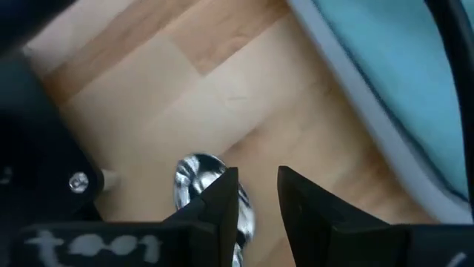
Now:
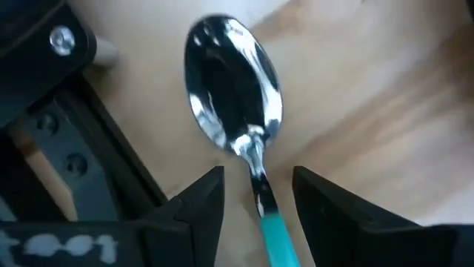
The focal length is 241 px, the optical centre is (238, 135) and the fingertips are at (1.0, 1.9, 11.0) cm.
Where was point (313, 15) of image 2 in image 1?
[269, 140]
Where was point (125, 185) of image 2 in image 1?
out of view
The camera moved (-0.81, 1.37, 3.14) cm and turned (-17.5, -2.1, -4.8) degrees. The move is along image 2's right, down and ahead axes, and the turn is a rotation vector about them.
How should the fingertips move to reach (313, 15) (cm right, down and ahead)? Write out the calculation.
In image 1: (269, 140)
Lens distortion: small
Without the rotation = (269, 140) rotated by (17.5, 2.1, 4.8) degrees = (282, 68)
Disparity in y = 68 - 15 = 53 px
Pixels from centre = 68 - 135 = -67 px
Depth = (focal length · move down - pixels from centre · move ahead) / disparity = (241 · 1.37 - (-67) · 3.14) / 53 = (330.17 - (-210.38)) / 53 = 540.55 / 53 = 10.2 cm
Right of the camera = (x - centre x) · depth / focal length = (313 - 238) · 10.2 / 241 = 3.2 cm
Down from the camera = (y - centre y) · depth / focal length = (15 - 135) · 10.2 / 241 = -5.1 cm
From the fingertips = (right, down, depth) - fingertips = (3.2, -5.1, 10.2) - (1.0, 1.9, 11.0) = (2.2, -7.0, -0.8) cm
Between the fingers? no
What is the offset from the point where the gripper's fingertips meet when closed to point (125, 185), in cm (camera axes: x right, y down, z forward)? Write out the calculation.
In image 1: out of view, so can't triangulate
Estimated depth ≈ 10.3 cm
Right of the camera = (x - centre x) · depth / focal length = (125 - 238) · 10.3 / 241 = -4.8 cm
Down from the camera = (y - centre y) · depth / focal length = (185 - 135) · 10.3 / 241 = 2.1 cm
From the fingertips = (right, down, depth) - fingertips = (-4.8, 2.1, 10.3) - (1.0, 1.9, 11.0) = (-5.8, 0.2, -0.7) cm
Between the fingers? no
